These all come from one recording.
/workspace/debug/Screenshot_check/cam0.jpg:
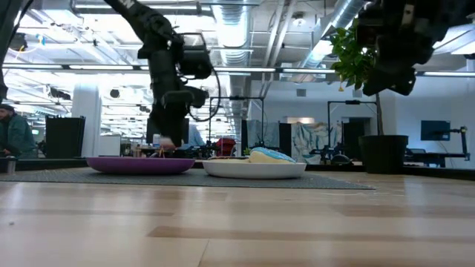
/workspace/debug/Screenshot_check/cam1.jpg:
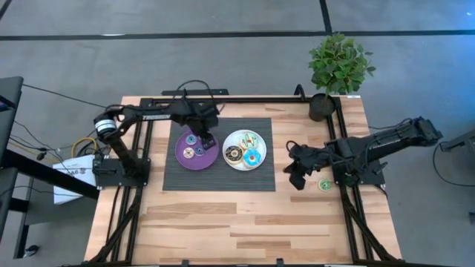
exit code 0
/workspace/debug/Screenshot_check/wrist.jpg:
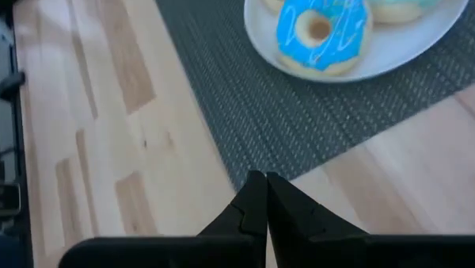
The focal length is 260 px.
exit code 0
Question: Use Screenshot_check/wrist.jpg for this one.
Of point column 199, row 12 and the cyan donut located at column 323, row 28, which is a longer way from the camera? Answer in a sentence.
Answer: Comparing point column 199, row 12 with the cyan donut located at column 323, row 28, the object at greater depth is point column 199, row 12.

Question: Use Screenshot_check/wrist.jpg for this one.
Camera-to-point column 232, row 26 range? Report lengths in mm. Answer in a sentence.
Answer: By my estimate, point column 232, row 26 is 302 mm from the camera.

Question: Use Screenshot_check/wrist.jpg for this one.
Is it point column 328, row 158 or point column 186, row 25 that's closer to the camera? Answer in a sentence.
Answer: From the camera's viewpoint, the closer of point column 328, row 158 and point column 186, row 25 is point column 328, row 158.

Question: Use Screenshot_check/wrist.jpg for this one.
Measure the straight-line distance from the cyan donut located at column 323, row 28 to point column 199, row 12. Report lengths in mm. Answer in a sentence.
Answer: A string stretched from the cyan donut located at column 323, row 28 to point column 199, row 12 would measure 173 mm.

